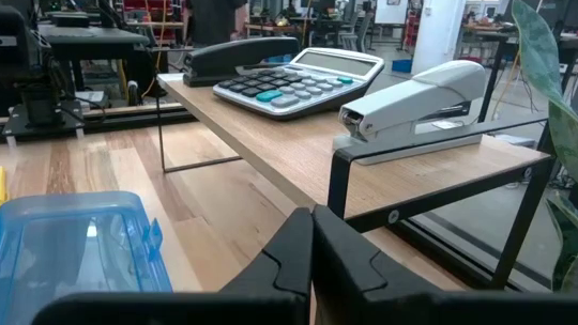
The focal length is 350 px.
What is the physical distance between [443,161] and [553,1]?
1.649 m

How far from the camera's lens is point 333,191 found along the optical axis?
0.180 meters

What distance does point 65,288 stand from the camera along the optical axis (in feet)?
0.966

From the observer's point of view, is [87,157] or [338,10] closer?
[87,157]

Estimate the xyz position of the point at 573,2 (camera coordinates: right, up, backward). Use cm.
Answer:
(111.1, 62.6, -139.5)

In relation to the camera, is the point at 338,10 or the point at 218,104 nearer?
the point at 218,104

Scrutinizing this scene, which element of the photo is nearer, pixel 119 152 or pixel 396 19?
pixel 119 152

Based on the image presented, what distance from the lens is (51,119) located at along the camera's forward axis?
0.660m

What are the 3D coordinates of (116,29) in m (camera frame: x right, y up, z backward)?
(-0.773, 0.596, -1.526)

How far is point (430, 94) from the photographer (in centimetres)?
24.6

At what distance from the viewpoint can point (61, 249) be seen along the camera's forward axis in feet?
1.110

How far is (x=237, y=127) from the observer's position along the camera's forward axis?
29.9cm

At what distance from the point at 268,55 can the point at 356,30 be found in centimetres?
322.9

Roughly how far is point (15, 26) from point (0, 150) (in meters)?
0.377

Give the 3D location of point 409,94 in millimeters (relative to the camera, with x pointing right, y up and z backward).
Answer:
(80, 45, -236)

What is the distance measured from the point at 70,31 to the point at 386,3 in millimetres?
2866

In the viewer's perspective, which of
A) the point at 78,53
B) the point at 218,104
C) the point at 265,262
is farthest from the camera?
the point at 78,53

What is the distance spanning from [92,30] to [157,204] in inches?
51.54

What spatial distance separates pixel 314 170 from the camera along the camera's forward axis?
0.234 m

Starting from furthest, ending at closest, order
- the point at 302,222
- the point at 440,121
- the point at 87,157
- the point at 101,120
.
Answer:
the point at 101,120
the point at 87,157
the point at 440,121
the point at 302,222

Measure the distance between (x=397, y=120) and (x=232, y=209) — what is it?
258 millimetres

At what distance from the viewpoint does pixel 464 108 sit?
27.7 centimetres

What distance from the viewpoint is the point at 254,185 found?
1.605ft
